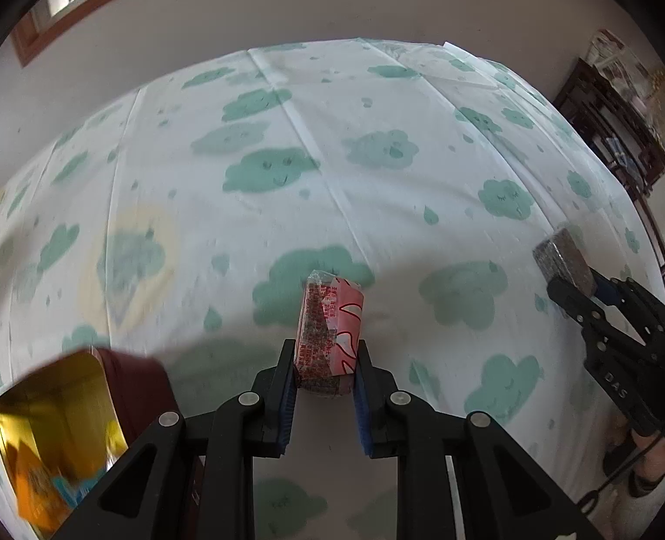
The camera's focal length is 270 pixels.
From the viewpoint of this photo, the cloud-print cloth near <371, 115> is 21.1 centimeters away.
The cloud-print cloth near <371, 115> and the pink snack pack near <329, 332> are 20.1 centimeters apart.
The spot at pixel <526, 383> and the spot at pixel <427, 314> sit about 8.8 centimeters from each other.
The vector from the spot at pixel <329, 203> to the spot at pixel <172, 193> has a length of 11.6 centimeters.
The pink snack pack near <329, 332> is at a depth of 9.8 centimeters.
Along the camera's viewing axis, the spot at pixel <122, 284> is 13.6 centimeters out.
